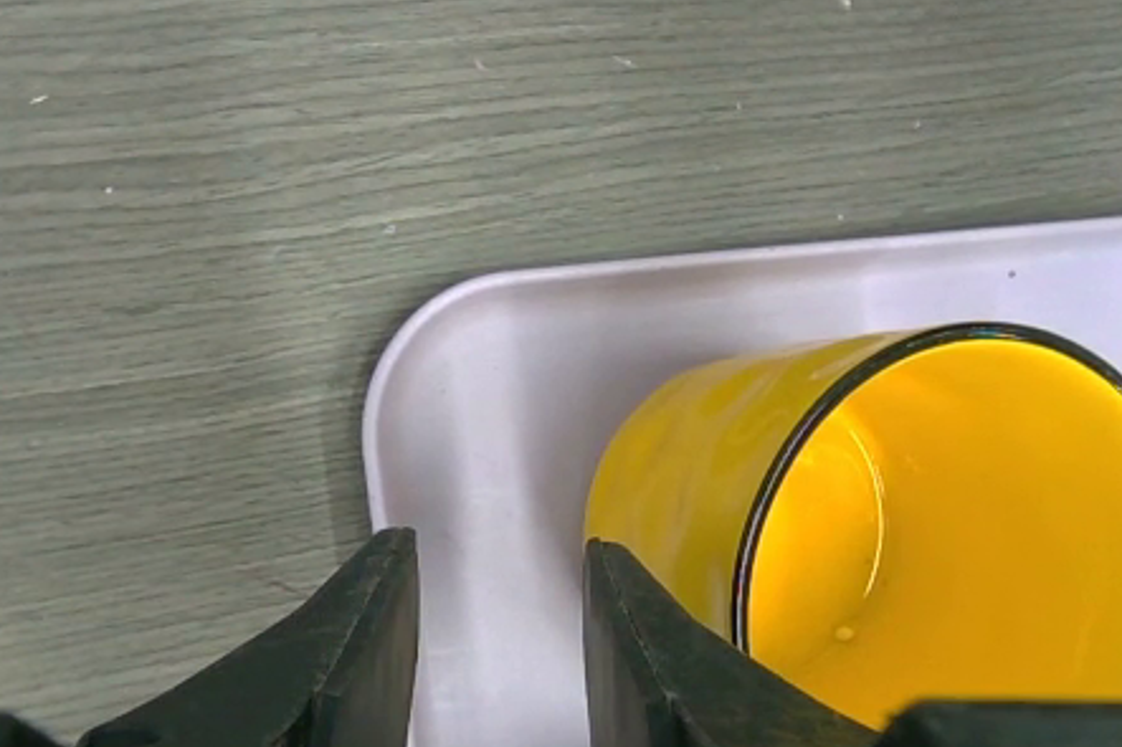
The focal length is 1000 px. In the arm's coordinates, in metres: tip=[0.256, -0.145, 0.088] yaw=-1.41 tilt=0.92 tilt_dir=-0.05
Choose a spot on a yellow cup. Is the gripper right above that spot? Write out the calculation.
Yellow cup: pixel (905, 517)
Where the gripper would land: (411, 523)
Gap right in the image ≈ 0.115 m
Gap up in the image ≈ 0.002 m
Image right, in the arm's axes = (cos(yaw), sin(yaw)) = (cos(-1.41), sin(-1.41)) = (0.160, -0.987)
Image up, in the arm's axes = (-sin(yaw), cos(yaw)) = (0.987, 0.160)
Move = gap right × image right + gap up × image up = 0.115 × (0.160, -0.987) + 0.002 × (0.987, 0.160) = (0.020, -0.113) m
Goal = tip + move = (0.256, -0.145) + (0.020, -0.113) = (0.276, -0.258) m
Length of the move = √(0.020² + (-0.113)²) = 0.115 m
Lined up (within 0.02 m)? 0.115 ≥ 0.02, so no
